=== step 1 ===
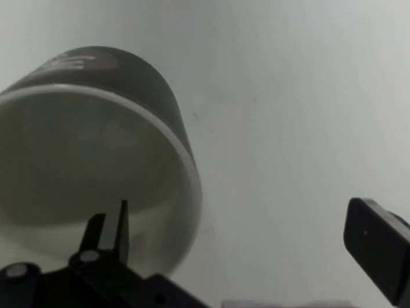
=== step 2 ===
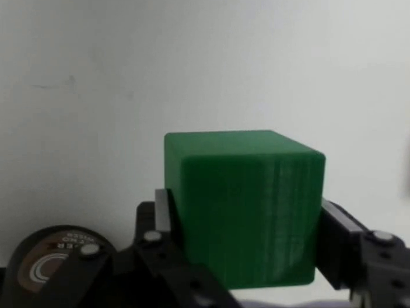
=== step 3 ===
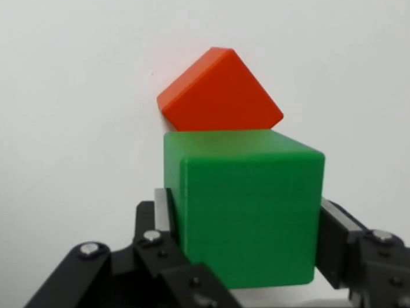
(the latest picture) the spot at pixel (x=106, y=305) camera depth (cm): 11
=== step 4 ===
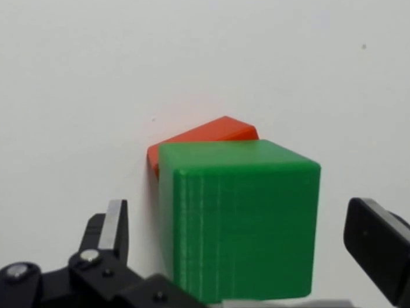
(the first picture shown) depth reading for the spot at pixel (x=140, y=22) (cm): 24
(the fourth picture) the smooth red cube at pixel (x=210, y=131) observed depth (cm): 21
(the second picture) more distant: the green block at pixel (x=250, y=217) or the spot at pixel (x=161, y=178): spot at pixel (x=161, y=178)
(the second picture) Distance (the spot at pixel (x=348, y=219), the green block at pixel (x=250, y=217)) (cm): 3
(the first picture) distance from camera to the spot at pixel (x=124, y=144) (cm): 23
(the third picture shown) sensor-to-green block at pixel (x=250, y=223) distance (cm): 15
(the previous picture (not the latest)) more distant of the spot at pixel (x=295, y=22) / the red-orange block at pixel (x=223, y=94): spot at pixel (x=295, y=22)
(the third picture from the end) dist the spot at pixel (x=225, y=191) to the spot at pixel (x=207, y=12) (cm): 15
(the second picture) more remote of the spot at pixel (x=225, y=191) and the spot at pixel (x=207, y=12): spot at pixel (x=207, y=12)
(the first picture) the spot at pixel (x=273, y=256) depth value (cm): 31
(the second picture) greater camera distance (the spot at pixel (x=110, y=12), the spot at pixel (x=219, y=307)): spot at pixel (x=110, y=12)
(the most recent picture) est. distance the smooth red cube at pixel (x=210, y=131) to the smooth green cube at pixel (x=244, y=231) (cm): 7
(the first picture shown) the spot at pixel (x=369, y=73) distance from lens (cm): 27
